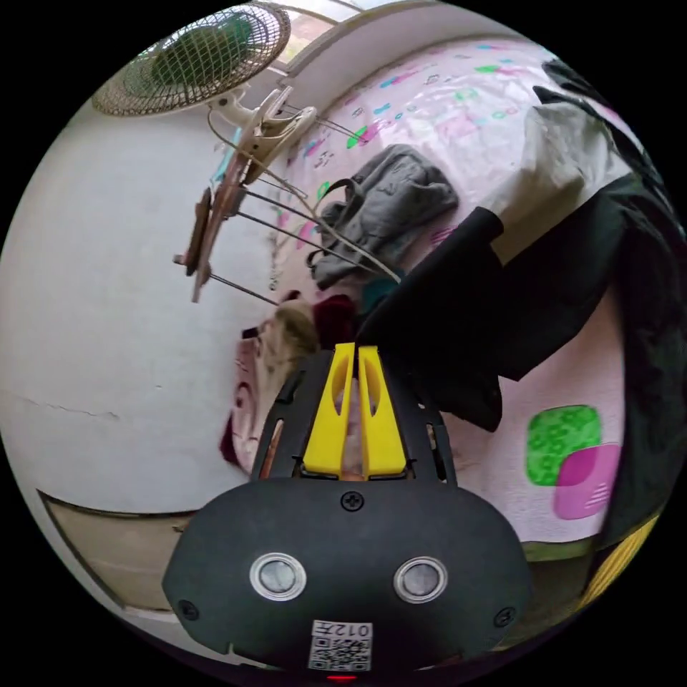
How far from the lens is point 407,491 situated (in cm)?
4.8

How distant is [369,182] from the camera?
11.82 inches

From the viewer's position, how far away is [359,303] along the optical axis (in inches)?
15.73

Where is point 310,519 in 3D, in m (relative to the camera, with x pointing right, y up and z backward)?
(-0.010, -0.046, -0.042)

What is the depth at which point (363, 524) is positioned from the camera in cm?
4.1

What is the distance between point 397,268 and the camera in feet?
1.13

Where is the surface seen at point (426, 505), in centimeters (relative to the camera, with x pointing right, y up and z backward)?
(2.3, -4.4, -4.4)

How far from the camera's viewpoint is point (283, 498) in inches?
1.83

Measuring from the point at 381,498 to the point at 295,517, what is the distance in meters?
0.03

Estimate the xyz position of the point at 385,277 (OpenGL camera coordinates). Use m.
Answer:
(0.074, 0.136, -0.363)

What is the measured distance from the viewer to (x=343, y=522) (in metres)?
0.04

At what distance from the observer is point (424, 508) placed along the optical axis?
4.4 cm

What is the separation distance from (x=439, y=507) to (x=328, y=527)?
0.103 feet

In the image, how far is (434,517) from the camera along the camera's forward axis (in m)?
0.04

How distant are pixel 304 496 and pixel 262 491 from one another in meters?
0.01
